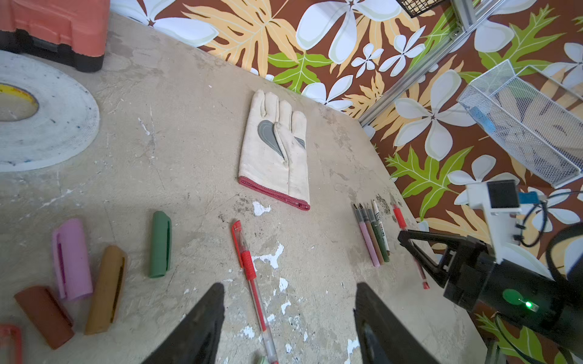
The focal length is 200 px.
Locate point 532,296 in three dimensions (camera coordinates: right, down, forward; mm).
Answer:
(252, 113, 212)

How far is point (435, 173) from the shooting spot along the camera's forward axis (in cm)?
64.8

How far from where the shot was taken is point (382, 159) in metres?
0.788

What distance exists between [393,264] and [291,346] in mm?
295

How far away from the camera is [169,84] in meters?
0.305

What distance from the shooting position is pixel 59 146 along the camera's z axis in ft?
0.592

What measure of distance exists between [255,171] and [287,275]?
0.143 metres

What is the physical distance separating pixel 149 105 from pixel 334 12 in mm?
433

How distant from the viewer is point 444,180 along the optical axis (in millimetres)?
630

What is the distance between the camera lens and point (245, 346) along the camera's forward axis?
198mm

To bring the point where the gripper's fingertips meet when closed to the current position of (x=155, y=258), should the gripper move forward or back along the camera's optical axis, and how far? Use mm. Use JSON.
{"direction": "forward", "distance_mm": 87}

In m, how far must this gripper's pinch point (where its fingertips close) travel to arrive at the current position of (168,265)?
0.149

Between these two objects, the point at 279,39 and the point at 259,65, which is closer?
the point at 279,39

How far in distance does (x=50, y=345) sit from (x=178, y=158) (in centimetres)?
17.6

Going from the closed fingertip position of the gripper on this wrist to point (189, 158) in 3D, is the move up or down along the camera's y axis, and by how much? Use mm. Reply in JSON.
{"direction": "up", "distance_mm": 77}

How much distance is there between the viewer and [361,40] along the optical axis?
54.2 centimetres

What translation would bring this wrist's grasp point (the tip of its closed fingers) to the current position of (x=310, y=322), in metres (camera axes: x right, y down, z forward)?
(0.026, 0.112, 0.156)

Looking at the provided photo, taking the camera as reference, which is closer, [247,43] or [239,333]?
[239,333]

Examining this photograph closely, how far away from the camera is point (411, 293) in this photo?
0.414 m

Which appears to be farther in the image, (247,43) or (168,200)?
(247,43)

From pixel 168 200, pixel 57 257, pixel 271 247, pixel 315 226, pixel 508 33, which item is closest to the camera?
pixel 57 257

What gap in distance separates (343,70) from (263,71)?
24.7 cm

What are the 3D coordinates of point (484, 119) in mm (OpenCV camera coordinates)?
(457, -133, 480)

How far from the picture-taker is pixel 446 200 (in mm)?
624

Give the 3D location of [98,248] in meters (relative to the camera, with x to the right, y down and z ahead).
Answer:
(-0.160, 0.053, 0.170)

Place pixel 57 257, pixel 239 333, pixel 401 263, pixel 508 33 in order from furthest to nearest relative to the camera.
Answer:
1. pixel 508 33
2. pixel 401 263
3. pixel 239 333
4. pixel 57 257

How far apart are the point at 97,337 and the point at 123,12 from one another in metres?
0.445
